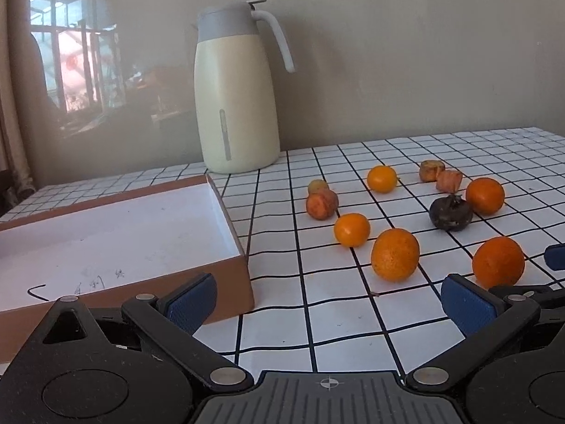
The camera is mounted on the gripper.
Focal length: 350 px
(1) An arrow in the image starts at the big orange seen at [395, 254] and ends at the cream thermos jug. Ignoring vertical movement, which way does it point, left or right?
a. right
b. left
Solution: b.
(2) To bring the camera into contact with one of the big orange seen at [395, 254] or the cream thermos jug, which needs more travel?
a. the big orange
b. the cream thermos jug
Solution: b.
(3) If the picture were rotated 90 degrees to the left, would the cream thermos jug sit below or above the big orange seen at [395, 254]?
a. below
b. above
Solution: a.
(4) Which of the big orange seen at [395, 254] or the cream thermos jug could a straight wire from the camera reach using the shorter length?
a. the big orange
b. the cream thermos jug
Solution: a.
